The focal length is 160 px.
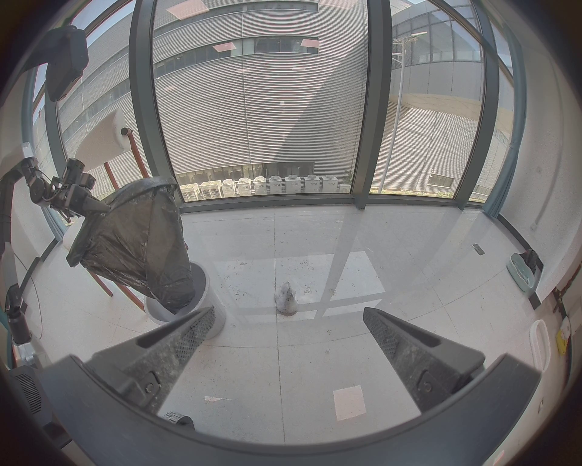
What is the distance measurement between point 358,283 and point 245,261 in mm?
563

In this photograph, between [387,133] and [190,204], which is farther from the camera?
[190,204]

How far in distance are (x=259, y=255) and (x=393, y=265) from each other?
71.0 centimetres

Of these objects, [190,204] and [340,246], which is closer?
[340,246]

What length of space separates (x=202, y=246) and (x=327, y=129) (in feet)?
3.603

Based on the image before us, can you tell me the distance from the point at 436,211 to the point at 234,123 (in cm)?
183.2

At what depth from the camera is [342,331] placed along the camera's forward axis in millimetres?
514

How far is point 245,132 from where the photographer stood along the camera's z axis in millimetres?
891

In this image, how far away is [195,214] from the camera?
1.120m

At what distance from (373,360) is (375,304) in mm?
235

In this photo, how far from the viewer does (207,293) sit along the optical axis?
0.402 meters

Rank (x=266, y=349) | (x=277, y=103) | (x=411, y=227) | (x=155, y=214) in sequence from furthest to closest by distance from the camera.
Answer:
(x=411, y=227)
(x=277, y=103)
(x=266, y=349)
(x=155, y=214)

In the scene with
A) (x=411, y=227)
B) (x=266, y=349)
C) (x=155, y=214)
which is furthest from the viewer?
(x=411, y=227)

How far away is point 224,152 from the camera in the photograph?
0.958 meters

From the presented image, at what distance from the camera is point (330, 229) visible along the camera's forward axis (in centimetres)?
96.0

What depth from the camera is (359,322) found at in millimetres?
536

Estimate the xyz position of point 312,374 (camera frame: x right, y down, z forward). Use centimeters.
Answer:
(6.8, 45.9, 40.4)

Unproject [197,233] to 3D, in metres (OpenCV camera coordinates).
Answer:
(-0.624, -0.001, 0.943)

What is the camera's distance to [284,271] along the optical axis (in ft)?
2.414

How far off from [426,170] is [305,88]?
49.45 inches

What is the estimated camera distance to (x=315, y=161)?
106.9 cm

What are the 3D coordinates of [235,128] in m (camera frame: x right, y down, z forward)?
(-0.363, -0.682, 0.865)

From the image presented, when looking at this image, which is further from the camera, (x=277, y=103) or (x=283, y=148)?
(x=283, y=148)
